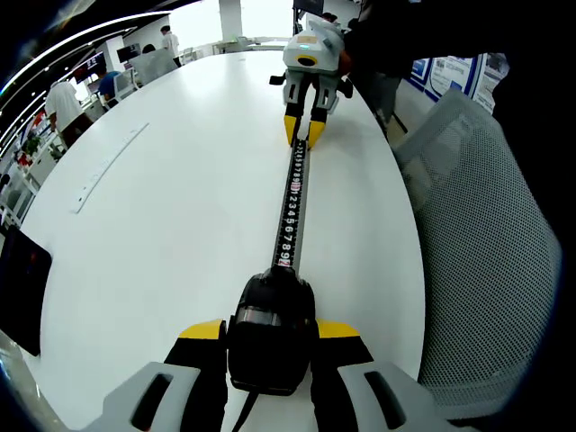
Camera-wise, the spot at (229, 85) or the spot at (427, 248), which is closer? Tell me briefly.
Should be the spot at (427, 248).

Estimate how far from the lens the spot at (405, 337) is. In m, please. Tell me briefly.
Around 0.145 meters.

Work out how far the spot at (136, 144) is from the camera's viewpoint. In m, please. Tell me briefly.
Maybe 0.321 meters.

Can you tell how far the spot at (213, 126) is from the camera in m? Tell me briefly.
0.328 meters or so.

In the actual world, the spot at (431, 272) is how far from the spot at (136, 144) in m? Tell me briefly.
Close to 0.603 meters.

I want the one farther from the camera, the spot at (212, 81) or the spot at (431, 272). Answer in a sentence.
The spot at (212, 81) is farther.

How far is it from the spot at (213, 126) over to the spot at (229, 85) in m? Tell me briefly.
Looks like 0.306 meters.

